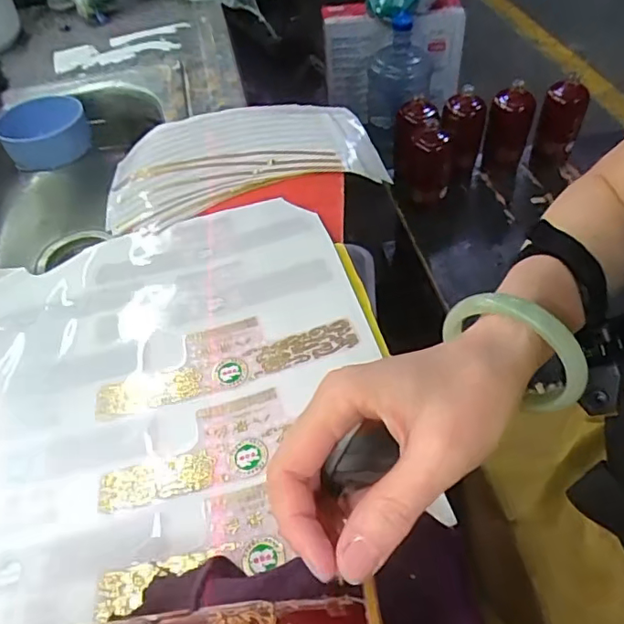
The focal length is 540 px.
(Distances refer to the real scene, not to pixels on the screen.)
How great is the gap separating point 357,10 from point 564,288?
6.021 feet

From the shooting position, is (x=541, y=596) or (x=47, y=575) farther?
(x=541, y=596)

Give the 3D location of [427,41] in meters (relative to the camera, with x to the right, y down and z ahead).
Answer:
(0.372, -0.874, 1.731)

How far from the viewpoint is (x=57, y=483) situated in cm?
35.7

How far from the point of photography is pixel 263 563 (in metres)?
0.310

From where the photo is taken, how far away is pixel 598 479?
1.070 ft

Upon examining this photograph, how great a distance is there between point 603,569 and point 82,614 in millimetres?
316

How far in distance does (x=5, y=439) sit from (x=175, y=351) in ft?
0.421

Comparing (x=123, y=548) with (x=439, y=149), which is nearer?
(x=123, y=548)

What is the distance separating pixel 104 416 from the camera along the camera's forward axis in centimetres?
38.2

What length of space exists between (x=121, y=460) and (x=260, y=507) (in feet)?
0.332

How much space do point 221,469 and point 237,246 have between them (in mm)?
208

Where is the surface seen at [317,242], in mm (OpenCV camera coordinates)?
(5, -60, 464)

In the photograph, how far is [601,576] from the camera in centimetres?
34.2

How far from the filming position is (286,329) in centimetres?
40.8

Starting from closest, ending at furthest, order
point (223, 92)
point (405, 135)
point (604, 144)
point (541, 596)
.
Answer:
point (541, 596), point (223, 92), point (405, 135), point (604, 144)

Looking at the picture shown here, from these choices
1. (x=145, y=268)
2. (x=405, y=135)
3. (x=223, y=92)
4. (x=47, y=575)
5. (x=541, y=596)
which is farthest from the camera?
(x=405, y=135)

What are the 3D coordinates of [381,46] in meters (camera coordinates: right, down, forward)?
(0.224, -0.858, 1.732)

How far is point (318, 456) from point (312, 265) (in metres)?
0.241

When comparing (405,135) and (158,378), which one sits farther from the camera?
(405,135)

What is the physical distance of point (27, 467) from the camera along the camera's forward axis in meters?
0.366

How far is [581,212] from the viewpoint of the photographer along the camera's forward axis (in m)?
0.359

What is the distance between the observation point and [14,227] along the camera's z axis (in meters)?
0.683
